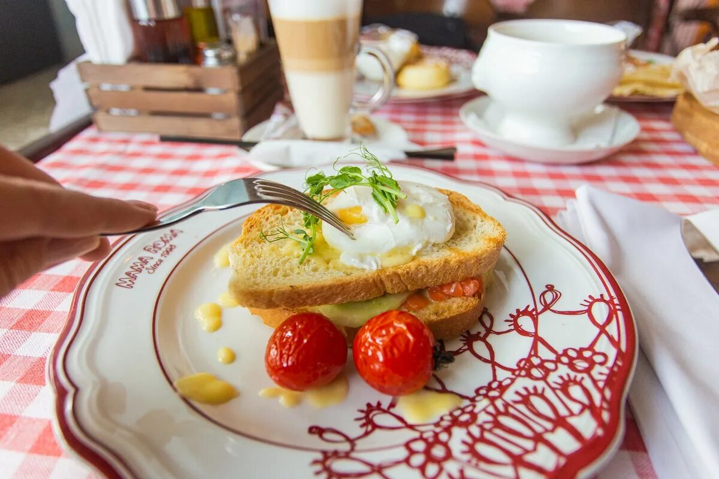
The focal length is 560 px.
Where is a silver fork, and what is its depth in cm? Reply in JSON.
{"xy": [247, 197], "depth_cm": 25.3}
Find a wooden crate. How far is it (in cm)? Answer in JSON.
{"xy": [186, 96], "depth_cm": 48.3}
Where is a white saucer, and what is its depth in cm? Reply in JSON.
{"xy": [565, 155], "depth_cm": 43.4}
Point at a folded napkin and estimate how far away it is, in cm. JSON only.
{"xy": [312, 151], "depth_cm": 41.7}
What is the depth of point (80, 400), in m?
0.225
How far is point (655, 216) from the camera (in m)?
0.328
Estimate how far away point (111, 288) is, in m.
0.284
